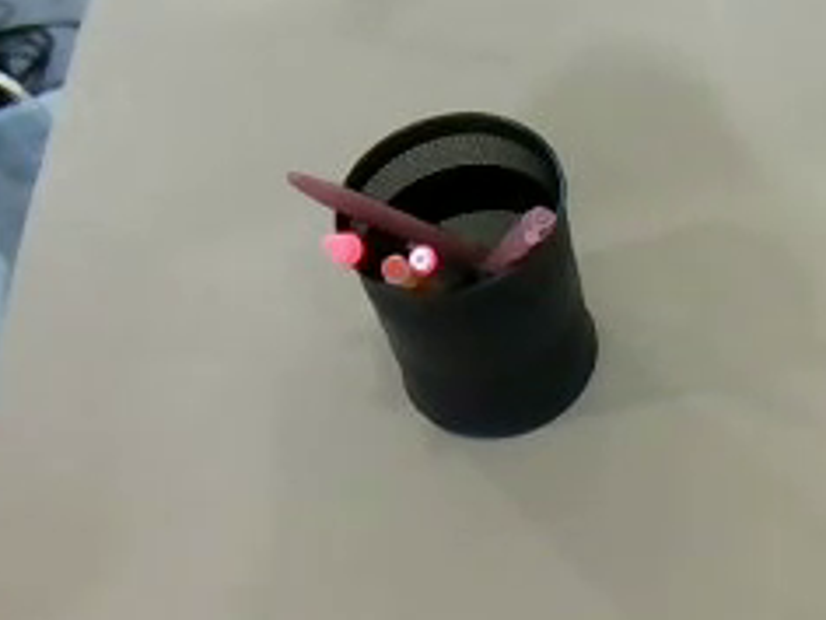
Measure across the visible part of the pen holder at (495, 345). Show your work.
Real size ≈ 12.7 cm
Opposite edges: (441, 118), (505, 437)
Size in the image = √((505 - 441)² + (437 - 118)²) = 325 px
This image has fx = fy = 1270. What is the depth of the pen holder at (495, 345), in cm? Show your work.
Depth = focal length · real size / size in the image = 1270 · 12.7 / 325 = 49.6 cm
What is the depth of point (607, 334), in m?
0.521
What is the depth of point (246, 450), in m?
0.527
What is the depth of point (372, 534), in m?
0.496
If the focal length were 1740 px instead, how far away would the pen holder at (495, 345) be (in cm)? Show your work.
Depth = focal length · real size / size in the image = 1740 · 12.7 / 325 = 68.0 cm
